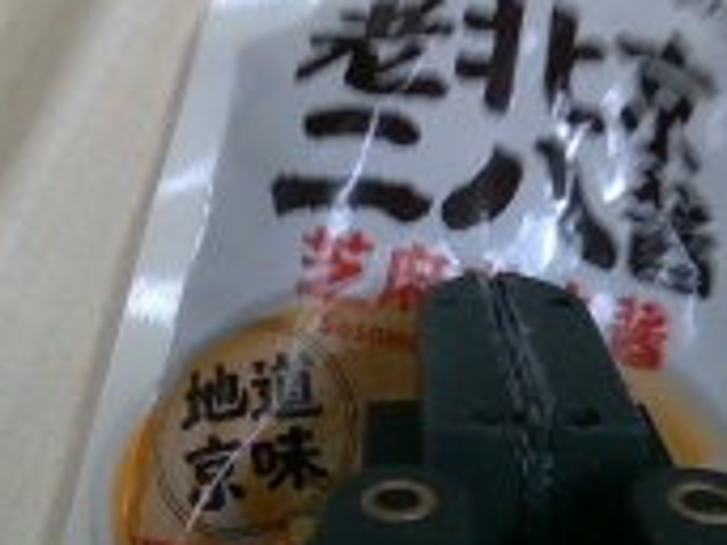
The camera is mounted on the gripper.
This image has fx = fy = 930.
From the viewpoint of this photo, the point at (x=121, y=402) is 12 centimeters away.
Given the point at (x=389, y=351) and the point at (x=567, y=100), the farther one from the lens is the point at (x=567, y=100).
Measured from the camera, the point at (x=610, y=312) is 11 centimeters away.
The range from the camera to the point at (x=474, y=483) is 7 centimeters.
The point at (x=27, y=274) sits 12 centimeters from the camera.
